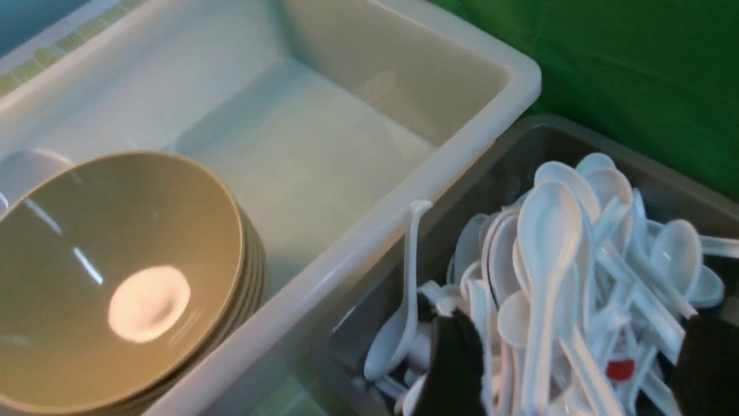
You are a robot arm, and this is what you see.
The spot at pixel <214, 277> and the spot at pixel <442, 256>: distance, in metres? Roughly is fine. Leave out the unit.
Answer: 0.20
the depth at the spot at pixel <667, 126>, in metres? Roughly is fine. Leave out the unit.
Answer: 0.36
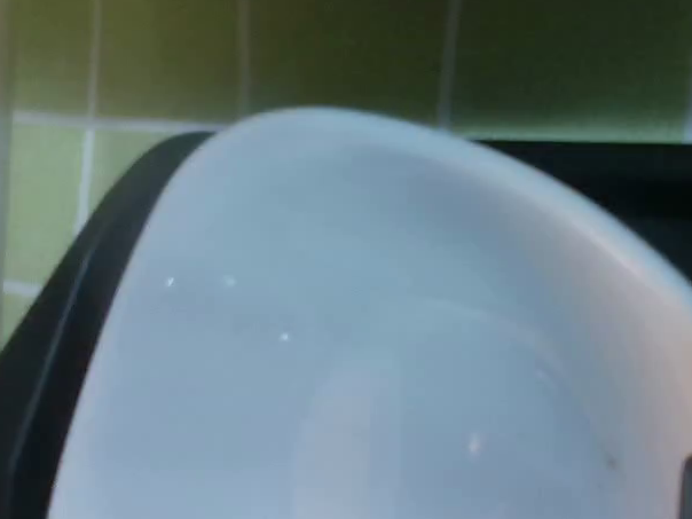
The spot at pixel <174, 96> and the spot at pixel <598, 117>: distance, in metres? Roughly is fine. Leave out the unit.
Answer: 0.11
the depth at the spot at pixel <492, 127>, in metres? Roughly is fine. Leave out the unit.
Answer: 0.19
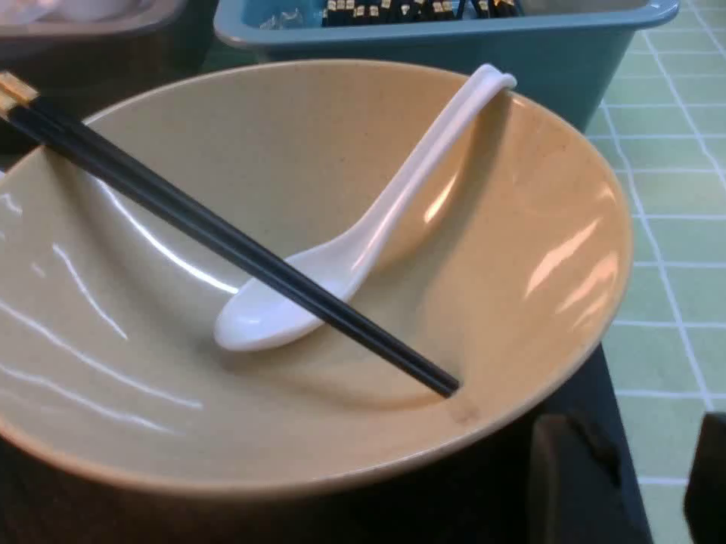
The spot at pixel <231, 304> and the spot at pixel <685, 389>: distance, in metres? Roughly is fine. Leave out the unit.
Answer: 0.18
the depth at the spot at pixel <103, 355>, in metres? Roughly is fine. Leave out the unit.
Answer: 0.25
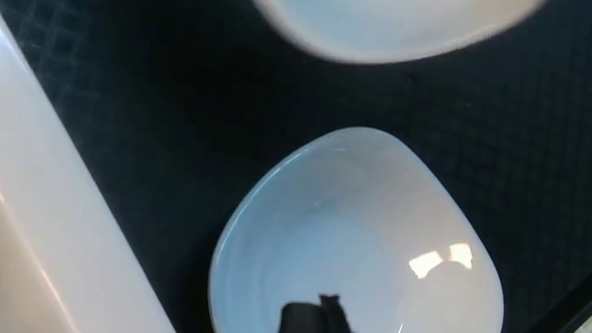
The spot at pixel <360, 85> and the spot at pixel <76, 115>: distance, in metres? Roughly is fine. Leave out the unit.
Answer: 0.13
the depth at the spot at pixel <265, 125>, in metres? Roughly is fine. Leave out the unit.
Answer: 0.33
